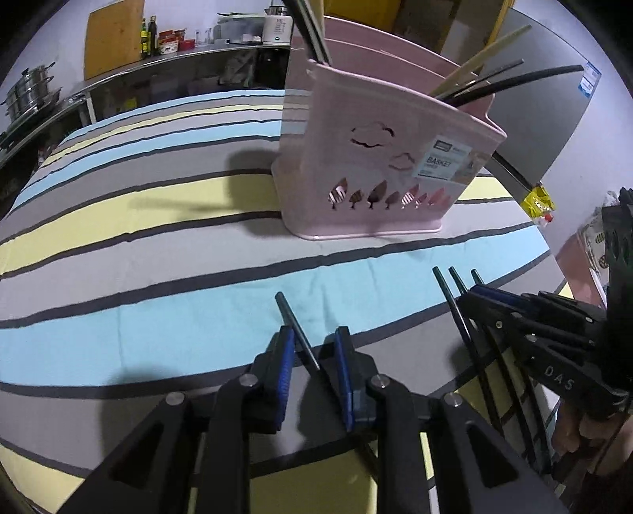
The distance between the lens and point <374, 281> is 150 mm.
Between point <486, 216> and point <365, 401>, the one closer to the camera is point <365, 401>.
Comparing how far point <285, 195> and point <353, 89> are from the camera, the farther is point <285, 195>.
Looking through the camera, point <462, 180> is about 150 mm away.
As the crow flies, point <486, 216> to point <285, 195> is 234 mm.
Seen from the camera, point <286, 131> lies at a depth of 152 mm.
